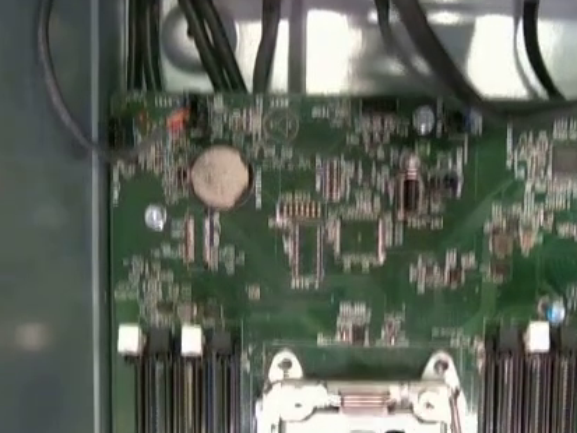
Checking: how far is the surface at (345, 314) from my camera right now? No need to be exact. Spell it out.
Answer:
twenty centimetres
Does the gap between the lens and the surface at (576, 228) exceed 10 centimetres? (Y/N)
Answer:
Y
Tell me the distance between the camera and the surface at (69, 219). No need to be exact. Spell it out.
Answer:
eighteen centimetres
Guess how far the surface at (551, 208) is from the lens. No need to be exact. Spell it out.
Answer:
nineteen centimetres
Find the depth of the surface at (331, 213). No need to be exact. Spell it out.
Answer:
twenty centimetres
